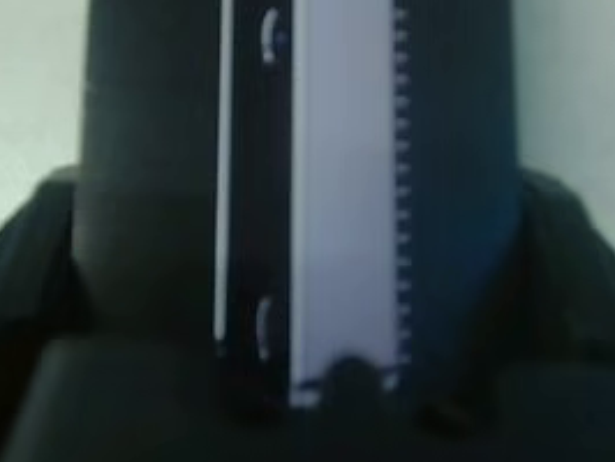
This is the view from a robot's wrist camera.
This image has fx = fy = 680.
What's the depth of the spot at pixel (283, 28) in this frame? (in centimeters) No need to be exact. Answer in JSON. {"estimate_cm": 9}
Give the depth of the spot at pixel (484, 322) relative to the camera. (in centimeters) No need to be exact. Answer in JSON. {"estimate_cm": 9}
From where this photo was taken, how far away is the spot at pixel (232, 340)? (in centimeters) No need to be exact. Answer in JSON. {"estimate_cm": 8}
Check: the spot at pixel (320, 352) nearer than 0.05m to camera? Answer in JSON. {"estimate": false}
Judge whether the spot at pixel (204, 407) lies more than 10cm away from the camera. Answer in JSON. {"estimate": false}
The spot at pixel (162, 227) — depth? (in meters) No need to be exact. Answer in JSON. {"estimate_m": 0.09}
